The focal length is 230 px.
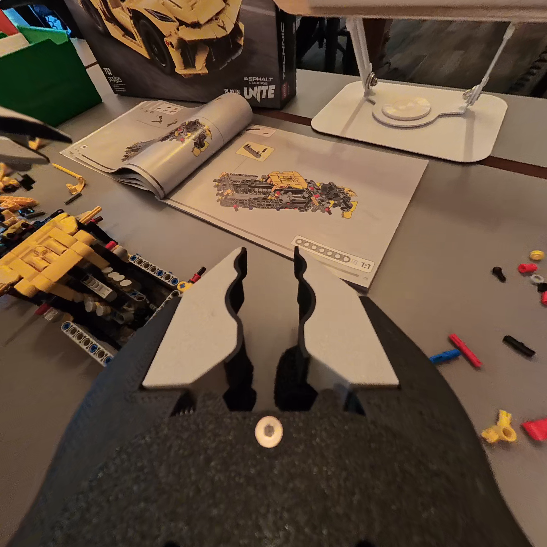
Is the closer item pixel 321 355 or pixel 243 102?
pixel 321 355

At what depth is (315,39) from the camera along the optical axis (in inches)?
78.27

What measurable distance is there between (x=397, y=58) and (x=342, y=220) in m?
2.746

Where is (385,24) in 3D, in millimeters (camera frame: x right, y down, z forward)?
(848, -1896, 1744)

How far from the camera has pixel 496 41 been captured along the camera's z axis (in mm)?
1970

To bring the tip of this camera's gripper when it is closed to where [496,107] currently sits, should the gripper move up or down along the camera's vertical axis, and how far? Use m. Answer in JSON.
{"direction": "up", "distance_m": 0.205}

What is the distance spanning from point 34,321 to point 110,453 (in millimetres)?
254

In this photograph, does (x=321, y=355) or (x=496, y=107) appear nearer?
(x=321, y=355)

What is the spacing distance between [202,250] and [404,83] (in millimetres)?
430

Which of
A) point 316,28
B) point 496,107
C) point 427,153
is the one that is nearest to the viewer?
point 427,153

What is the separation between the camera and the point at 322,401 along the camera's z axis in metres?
0.058

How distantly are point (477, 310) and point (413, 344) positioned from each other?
0.152 m

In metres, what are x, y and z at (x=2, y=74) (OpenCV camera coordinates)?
(-0.423, -0.310, 0.358)

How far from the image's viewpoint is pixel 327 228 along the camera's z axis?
234 mm

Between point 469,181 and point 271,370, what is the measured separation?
28.4 cm

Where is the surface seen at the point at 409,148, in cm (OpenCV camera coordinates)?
(16.8, -15.5, 28.3)

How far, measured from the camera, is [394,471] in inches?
1.73

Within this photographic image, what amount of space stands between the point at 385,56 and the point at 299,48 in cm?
76.8

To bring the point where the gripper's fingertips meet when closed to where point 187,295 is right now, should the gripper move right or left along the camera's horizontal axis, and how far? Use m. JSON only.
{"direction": "left", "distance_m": 0.035}

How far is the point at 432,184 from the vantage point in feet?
0.824

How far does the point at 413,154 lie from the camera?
282 millimetres

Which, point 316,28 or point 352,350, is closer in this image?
point 352,350

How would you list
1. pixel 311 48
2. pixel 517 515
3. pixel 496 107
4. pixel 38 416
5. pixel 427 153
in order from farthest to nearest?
pixel 311 48 → pixel 496 107 → pixel 427 153 → pixel 38 416 → pixel 517 515

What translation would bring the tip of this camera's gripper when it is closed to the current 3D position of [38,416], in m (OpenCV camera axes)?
(-0.176, 0.122, 0.020)

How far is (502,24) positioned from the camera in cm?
214.8

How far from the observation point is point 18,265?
166 millimetres

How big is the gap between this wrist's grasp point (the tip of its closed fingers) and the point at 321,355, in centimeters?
9.3
